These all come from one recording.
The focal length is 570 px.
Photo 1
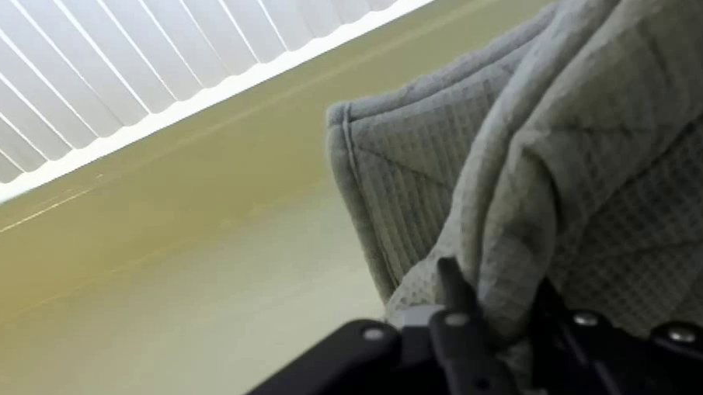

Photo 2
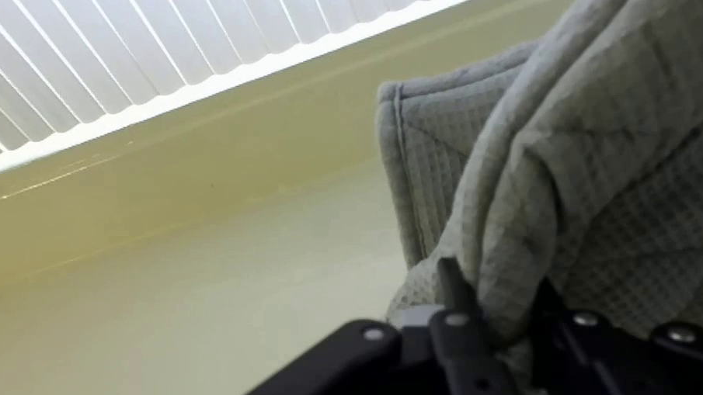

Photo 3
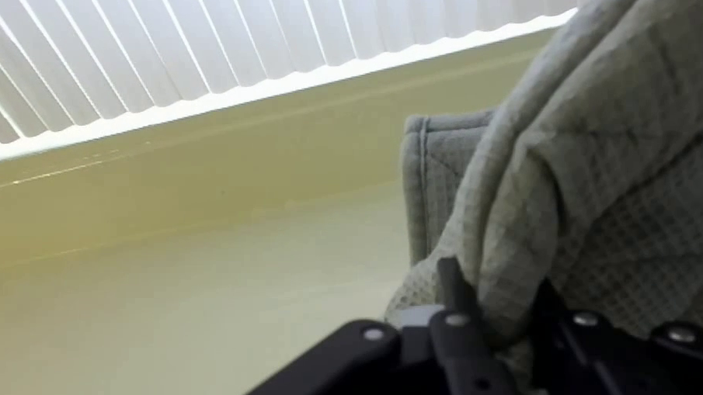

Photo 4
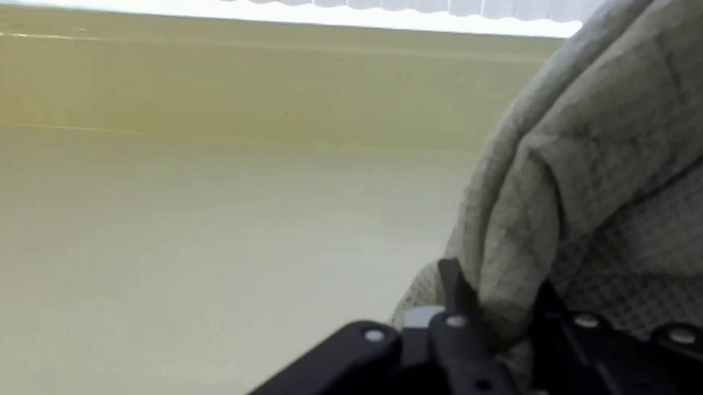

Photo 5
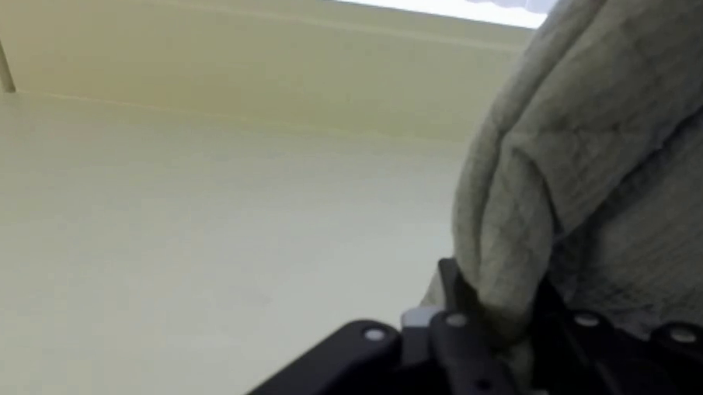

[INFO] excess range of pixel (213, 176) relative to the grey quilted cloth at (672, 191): 22.4 centimetres
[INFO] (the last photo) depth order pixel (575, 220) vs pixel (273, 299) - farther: pixel (273, 299)
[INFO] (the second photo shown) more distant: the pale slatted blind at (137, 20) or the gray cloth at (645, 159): the pale slatted blind
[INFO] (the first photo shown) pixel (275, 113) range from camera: 40.5 centimetres
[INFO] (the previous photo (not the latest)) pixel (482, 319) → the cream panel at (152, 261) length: 25.7 centimetres
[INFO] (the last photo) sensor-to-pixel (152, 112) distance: 40.4 centimetres
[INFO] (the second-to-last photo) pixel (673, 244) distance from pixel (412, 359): 7.7 centimetres
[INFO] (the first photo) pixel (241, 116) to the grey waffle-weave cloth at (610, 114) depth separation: 27.2 centimetres
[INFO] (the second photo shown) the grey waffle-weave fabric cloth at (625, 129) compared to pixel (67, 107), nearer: the grey waffle-weave fabric cloth at (625, 129)
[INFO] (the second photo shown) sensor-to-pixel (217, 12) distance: 37.4 centimetres
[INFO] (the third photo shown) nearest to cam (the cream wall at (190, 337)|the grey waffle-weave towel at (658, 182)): the grey waffle-weave towel
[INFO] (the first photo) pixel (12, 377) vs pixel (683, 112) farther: pixel (12, 377)
